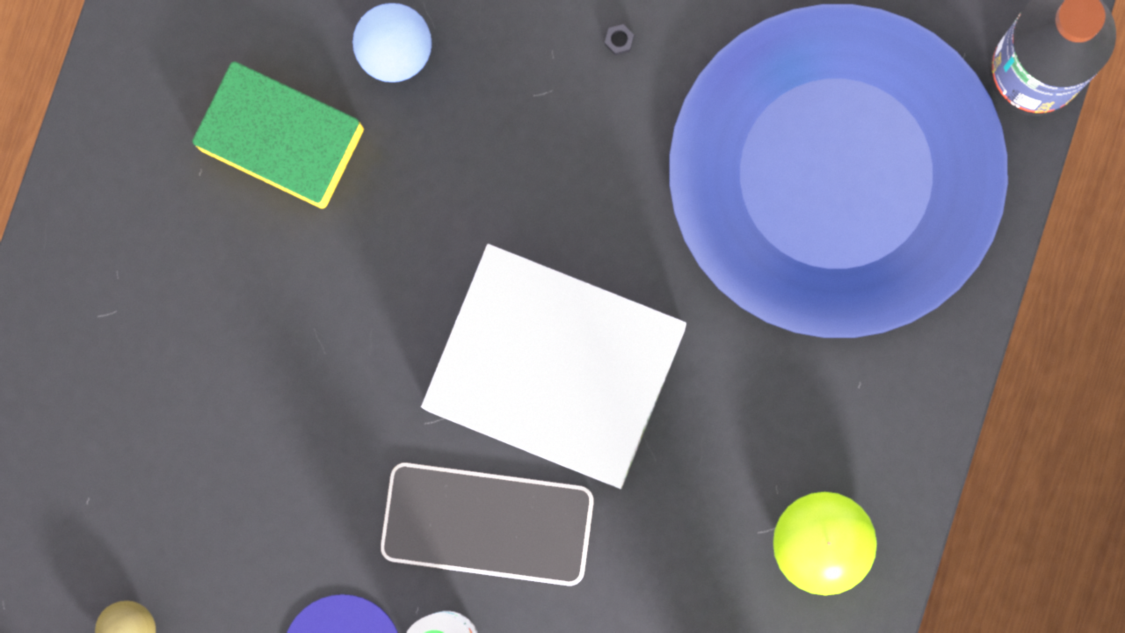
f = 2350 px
Guess how far the sponge near (278, 134) is from the lens. A rough figure will do.
=> 6 ft
How far apart, point to point, are the phone near (487, 524) and the sponge near (278, 134)? A rough figure will do.
=> 1 ft
Tell me the distance between point (1090, 100) and the nut near (615, 31). A rough figure will do.
=> 3 ft
In this image, is the phone near (487, 524) over 13 ft away from the camera? Write 1 for yes and 0 for no.
=> 0
